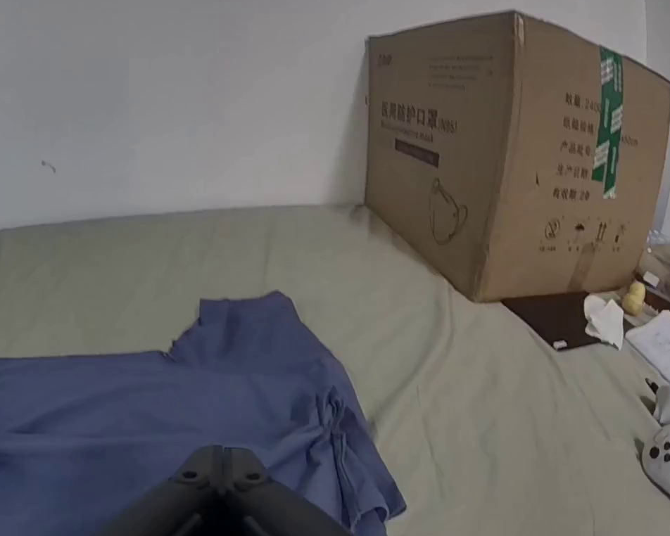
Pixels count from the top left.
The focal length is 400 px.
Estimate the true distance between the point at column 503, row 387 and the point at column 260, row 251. ~53.2 centimeters
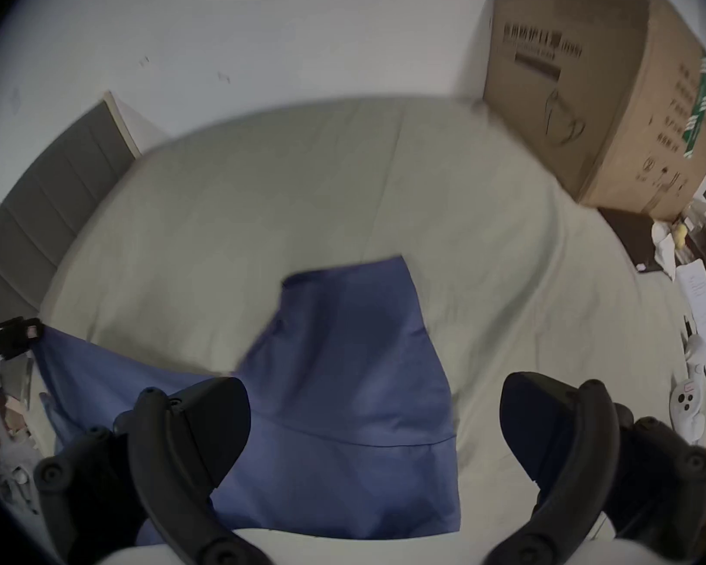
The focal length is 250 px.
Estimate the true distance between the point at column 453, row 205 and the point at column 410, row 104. ~47.5 centimeters
